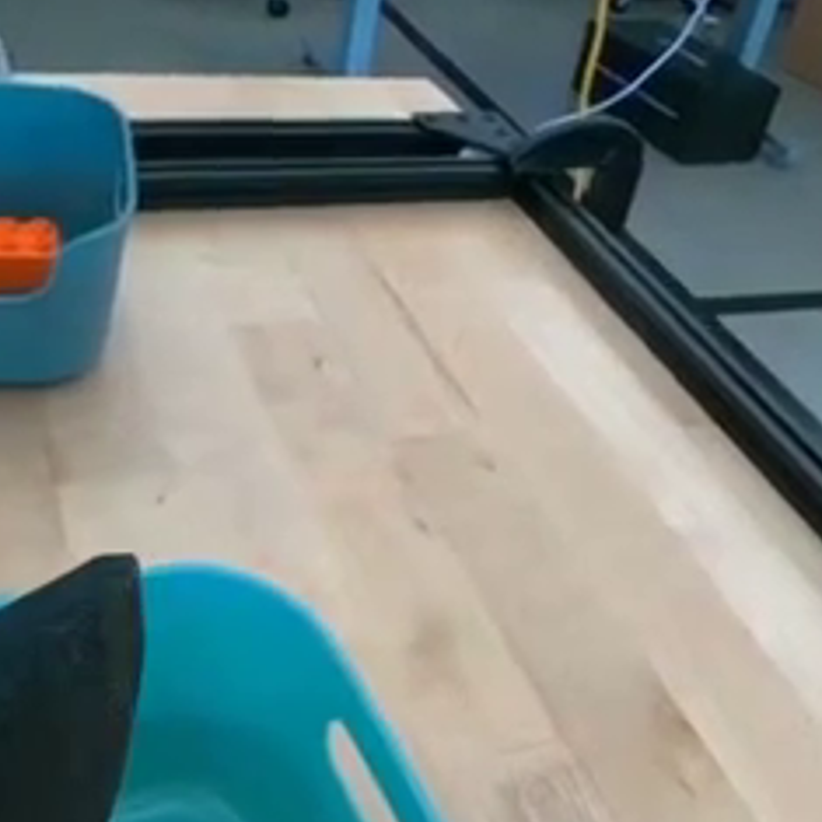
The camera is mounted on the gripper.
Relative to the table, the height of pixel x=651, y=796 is 0.00 m.
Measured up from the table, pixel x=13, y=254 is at 0.03 m.
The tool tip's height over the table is 0.22 m.
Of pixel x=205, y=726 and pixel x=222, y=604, pixel x=205, y=726 is lower.
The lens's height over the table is 0.30 m.
